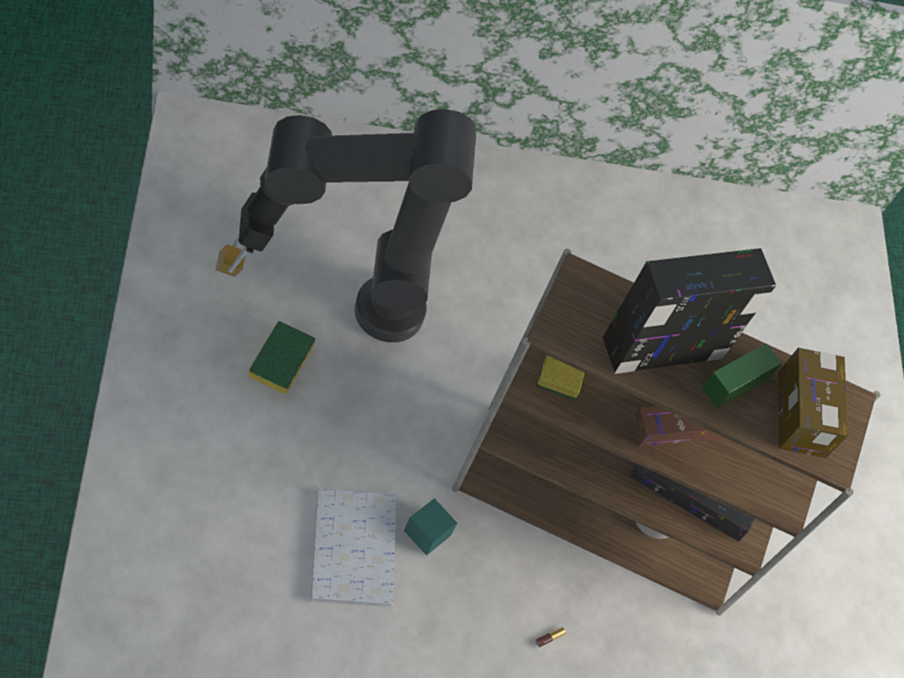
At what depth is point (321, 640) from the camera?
87.40 inches

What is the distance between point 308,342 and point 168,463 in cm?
32.2

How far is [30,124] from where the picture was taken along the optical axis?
3612 millimetres

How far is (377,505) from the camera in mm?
2333

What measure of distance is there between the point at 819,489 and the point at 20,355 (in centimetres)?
184.1

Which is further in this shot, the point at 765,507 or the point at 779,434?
the point at 765,507

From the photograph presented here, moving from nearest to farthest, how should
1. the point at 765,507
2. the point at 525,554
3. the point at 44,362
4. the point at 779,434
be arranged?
the point at 779,434 → the point at 765,507 → the point at 525,554 → the point at 44,362

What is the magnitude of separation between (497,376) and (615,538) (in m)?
0.357

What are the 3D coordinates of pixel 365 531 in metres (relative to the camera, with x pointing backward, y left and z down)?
(-2.306, 0.142, 0.315)

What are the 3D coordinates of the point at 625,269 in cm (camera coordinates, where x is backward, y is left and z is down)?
(-269.3, -33.1, -13.2)

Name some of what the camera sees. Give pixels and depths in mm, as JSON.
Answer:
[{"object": "battery", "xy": [551, 636], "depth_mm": 2282}, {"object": "cube", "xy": [430, 526], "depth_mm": 2290}]

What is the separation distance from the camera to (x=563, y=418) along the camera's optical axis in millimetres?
2107

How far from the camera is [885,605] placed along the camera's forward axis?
2445mm

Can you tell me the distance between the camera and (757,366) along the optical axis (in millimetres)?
1960

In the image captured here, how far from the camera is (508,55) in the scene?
2.557m

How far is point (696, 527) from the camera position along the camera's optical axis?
7.378ft

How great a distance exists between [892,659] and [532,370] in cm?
83.8

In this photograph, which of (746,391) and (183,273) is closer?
(746,391)
